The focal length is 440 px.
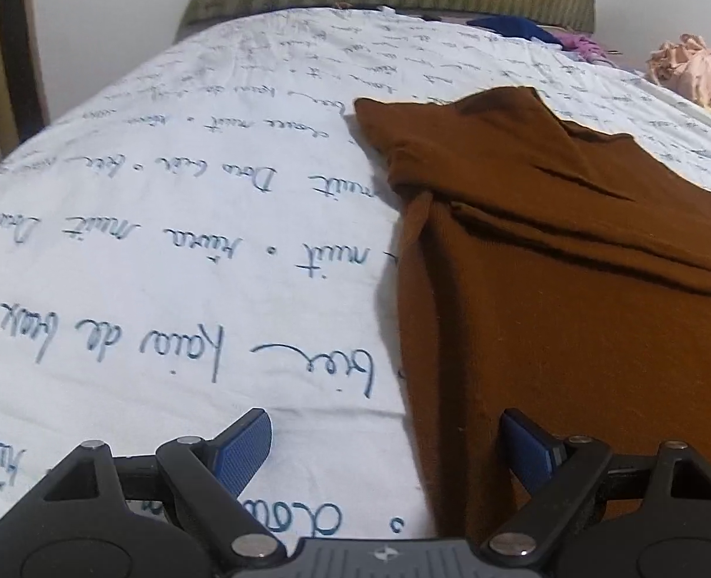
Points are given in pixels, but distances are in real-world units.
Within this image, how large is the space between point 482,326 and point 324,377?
0.070 m

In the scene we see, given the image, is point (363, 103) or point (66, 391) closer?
point (66, 391)

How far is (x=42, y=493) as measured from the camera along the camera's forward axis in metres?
0.067

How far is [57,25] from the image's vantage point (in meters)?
0.747

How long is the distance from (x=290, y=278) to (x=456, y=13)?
5.255 ft

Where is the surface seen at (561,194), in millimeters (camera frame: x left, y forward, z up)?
(-152, 298, 72)

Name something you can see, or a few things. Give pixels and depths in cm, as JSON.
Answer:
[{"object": "script-printed bedsheet", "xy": [156, 272], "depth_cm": 20.1}]

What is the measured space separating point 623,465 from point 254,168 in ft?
0.843

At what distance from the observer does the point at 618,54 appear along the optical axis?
5.040 feet

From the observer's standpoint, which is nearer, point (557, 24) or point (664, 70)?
point (664, 70)

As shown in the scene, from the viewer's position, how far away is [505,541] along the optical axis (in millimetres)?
57

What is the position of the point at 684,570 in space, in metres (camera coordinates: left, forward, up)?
(-0.047, 0.041, -0.041)

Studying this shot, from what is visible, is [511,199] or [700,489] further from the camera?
[511,199]

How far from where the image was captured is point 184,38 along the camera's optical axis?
0.983 m

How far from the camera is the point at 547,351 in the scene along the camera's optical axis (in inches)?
7.38

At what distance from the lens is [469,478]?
0.138m

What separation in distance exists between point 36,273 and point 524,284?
10.00 inches

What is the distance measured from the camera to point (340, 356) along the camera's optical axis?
7.23 inches
